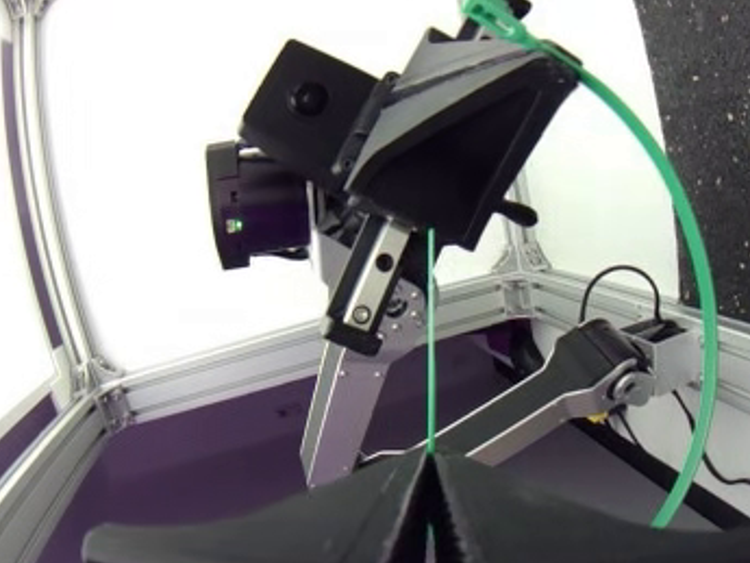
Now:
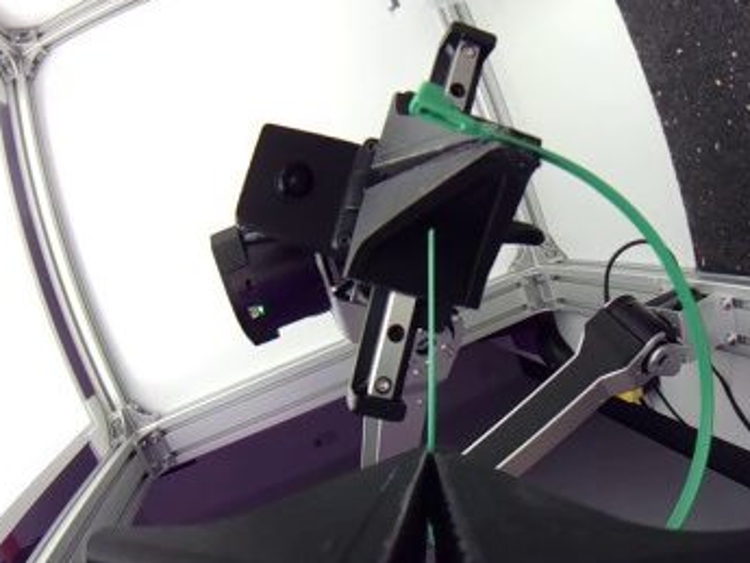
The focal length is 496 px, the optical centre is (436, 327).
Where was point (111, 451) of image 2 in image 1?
[72, 403]
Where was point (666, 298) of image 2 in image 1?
[643, 327]
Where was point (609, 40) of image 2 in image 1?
[626, 55]
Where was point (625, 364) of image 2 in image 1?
[590, 384]
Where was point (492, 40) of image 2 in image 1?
moved
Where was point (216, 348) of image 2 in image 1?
[187, 313]
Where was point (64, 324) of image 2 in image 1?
[39, 269]
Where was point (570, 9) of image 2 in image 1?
[591, 18]
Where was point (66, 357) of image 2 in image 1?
[37, 304]
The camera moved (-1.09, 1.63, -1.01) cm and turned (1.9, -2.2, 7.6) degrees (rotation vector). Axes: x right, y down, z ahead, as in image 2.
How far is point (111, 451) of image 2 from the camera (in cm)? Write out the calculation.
Same point in image 1: (72, 403)
Lens distortion: too large to triangulate
Depth ≈ 60.1 cm
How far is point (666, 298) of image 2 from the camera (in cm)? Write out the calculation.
Same point in image 1: (643, 327)
Lens distortion: too large to triangulate
Depth ≈ 49.1 cm
